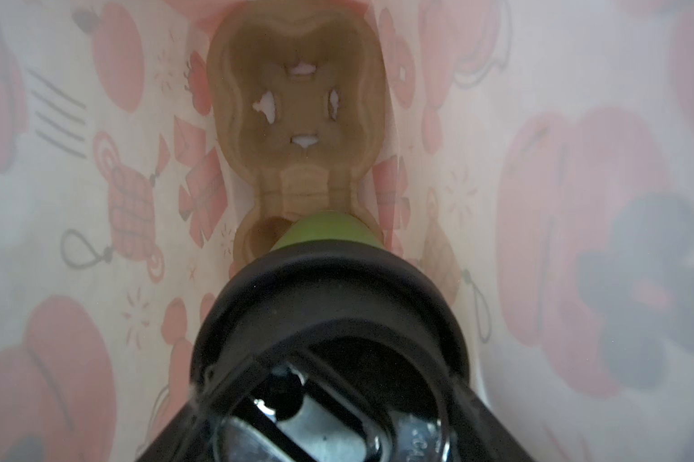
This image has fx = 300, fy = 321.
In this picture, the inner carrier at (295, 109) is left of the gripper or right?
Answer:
I'd say left.
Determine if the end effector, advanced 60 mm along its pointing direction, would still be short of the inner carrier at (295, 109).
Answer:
Yep
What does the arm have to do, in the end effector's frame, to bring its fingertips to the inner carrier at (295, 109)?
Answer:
Move 22 mm to the left, 53 mm up and 150 mm forward.
